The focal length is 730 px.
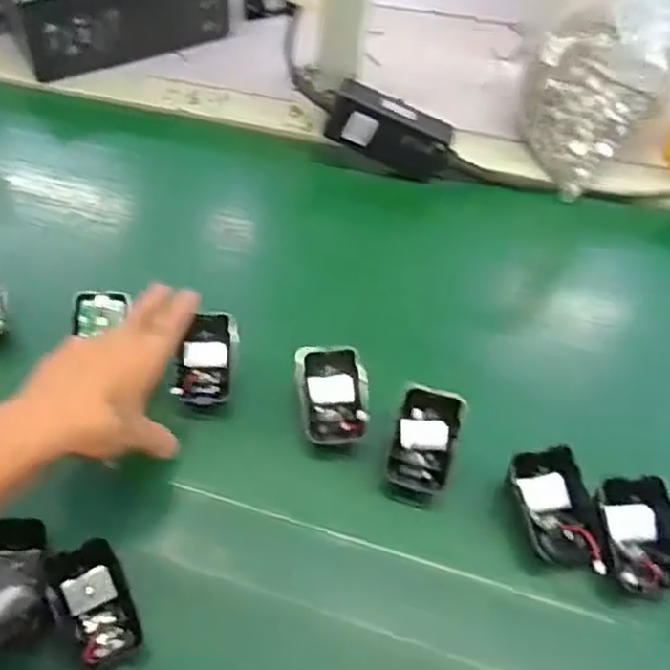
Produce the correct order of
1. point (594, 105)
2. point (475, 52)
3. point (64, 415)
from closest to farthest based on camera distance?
1. point (64, 415)
2. point (594, 105)
3. point (475, 52)

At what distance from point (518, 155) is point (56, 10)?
503mm

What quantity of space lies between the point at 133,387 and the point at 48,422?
0.070m

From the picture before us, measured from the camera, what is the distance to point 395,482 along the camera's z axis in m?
0.501

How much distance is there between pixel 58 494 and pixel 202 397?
0.122 metres

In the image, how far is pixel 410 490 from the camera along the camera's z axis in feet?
1.640

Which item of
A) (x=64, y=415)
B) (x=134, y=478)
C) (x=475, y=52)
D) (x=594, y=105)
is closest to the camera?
(x=64, y=415)

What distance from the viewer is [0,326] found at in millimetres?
547

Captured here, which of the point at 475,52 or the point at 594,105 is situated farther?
the point at 475,52

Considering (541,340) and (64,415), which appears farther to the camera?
(541,340)

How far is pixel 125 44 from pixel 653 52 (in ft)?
1.714

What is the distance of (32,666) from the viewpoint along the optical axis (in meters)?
0.424

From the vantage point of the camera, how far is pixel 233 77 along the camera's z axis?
2.702 feet

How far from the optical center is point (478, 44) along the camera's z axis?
88.9 cm

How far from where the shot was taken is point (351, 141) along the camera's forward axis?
68.6cm

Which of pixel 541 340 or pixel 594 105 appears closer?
pixel 594 105

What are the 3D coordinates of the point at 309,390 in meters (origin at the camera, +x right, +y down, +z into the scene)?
(-0.021, 0.040, 0.527)

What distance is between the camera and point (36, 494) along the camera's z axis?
17.87 inches

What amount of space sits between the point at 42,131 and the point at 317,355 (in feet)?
1.897

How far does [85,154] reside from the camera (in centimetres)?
89.9

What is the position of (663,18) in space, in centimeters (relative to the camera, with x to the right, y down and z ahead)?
(25.2, -24.8, 61.3)

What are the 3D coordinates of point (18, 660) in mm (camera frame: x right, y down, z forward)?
(-193, 199, 419)

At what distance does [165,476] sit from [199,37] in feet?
1.807
